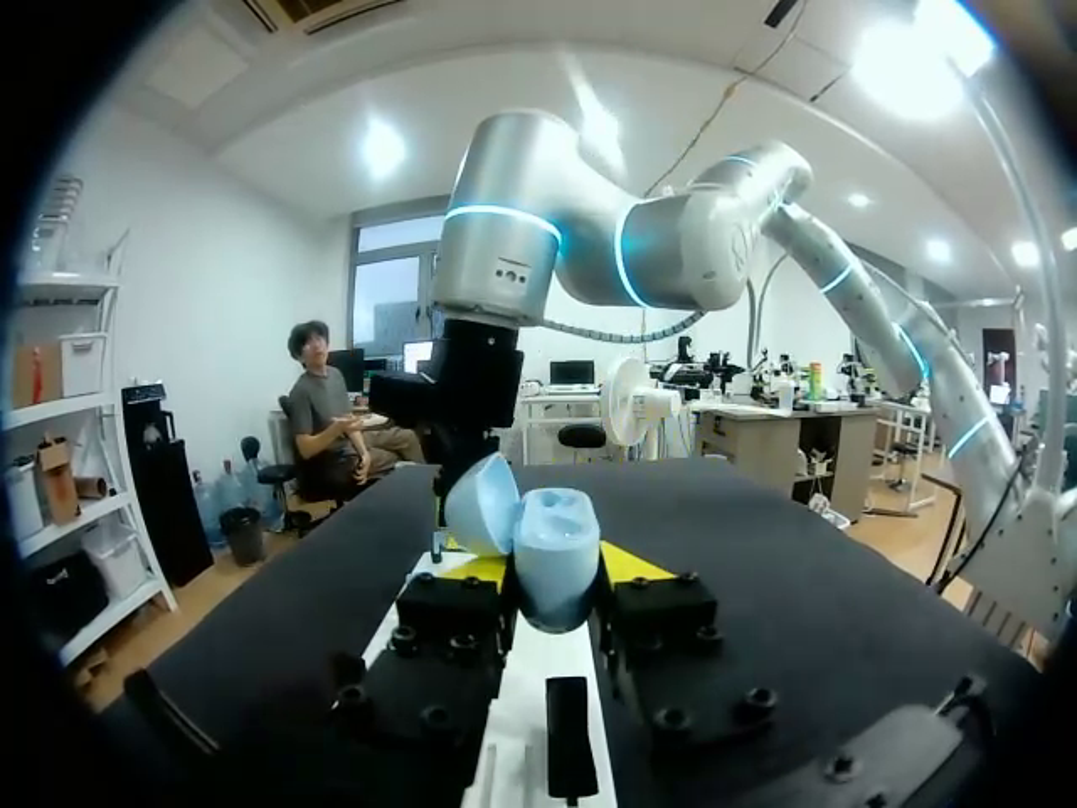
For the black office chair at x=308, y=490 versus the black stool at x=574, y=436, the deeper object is the black stool.
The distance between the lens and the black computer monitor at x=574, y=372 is 253.1 cm.
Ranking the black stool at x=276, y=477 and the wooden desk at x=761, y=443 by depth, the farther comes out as the black stool.
